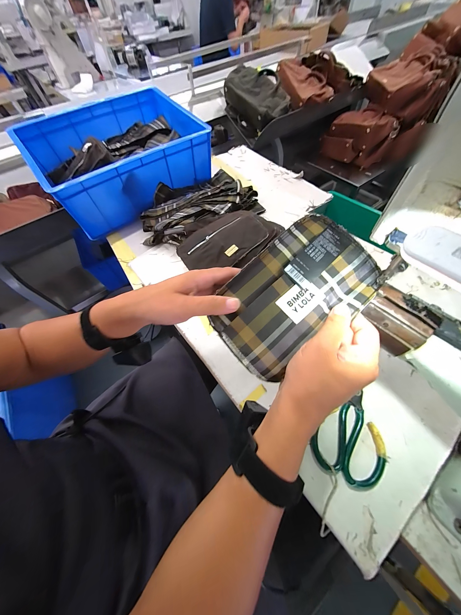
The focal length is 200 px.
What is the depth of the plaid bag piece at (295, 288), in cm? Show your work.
Opposite edges: (230, 351), (356, 240)
Actual span ~ 20.1 cm
Span in the image = sqrt((356 - 230)**2 + (351 - 240)**2) = 168 px
Depth = focal length * actual span / span in the image = 200 * 20.1 / 168 = 23.9 cm
